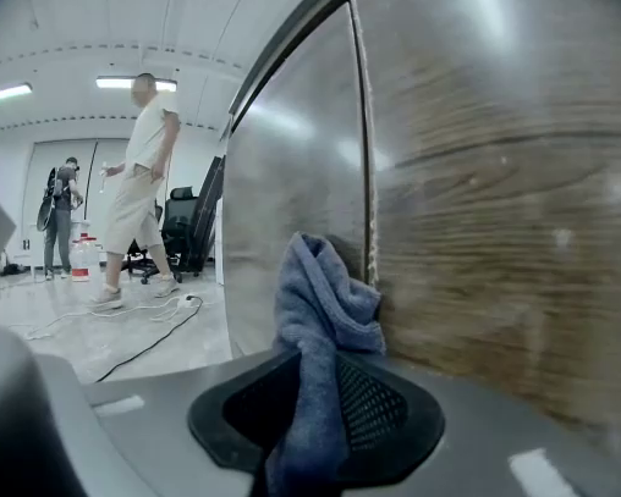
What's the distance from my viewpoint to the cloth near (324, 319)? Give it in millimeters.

~103 mm

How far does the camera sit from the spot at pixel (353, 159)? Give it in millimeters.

~97 mm

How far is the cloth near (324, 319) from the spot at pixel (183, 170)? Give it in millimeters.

~4046 mm

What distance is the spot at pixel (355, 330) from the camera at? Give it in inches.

~3.7 in

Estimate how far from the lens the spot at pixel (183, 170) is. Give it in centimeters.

~299.5 cm

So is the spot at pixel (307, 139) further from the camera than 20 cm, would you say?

No

